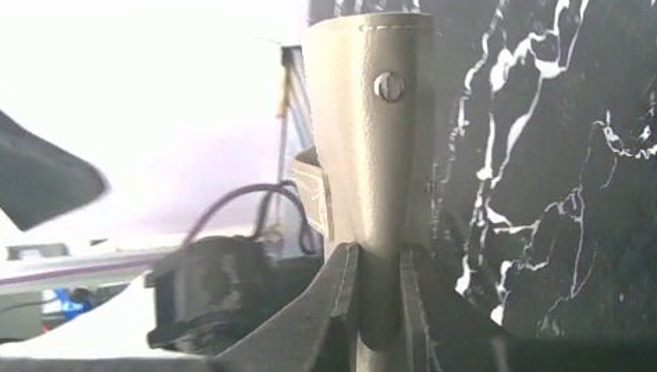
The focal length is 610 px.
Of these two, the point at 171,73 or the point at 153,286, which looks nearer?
the point at 153,286

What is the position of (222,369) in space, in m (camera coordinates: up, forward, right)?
(-0.012, 0.041, -0.007)

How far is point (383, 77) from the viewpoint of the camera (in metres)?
0.127

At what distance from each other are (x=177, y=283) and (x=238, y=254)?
0.048 metres

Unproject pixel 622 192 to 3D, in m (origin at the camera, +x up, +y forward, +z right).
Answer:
(-0.002, 0.184, 0.094)

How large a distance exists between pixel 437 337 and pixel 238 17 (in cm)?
61.7

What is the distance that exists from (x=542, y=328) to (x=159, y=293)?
0.300 metres

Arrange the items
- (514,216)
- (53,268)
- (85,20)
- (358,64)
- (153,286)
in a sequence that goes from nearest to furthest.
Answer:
(358,64) < (514,216) < (153,286) < (85,20) < (53,268)

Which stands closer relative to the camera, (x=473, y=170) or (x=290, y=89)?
(x=473, y=170)

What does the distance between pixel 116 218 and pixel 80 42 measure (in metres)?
0.249

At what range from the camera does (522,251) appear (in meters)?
0.244

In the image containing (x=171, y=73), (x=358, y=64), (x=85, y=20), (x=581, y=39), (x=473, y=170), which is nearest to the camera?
(x=358, y=64)

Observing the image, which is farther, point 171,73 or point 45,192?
point 171,73

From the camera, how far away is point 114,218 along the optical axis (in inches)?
31.52

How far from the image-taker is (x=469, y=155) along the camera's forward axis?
0.285m

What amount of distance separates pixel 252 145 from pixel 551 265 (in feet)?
1.924

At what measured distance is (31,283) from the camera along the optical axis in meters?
0.772

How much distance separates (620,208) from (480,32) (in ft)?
0.376

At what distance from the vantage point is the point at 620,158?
0.603 ft

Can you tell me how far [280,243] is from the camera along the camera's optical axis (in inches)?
30.59

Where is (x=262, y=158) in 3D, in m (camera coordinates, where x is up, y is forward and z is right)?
(0.036, 0.794, -0.083)

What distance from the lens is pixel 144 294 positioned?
1.509 feet

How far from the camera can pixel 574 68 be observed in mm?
204
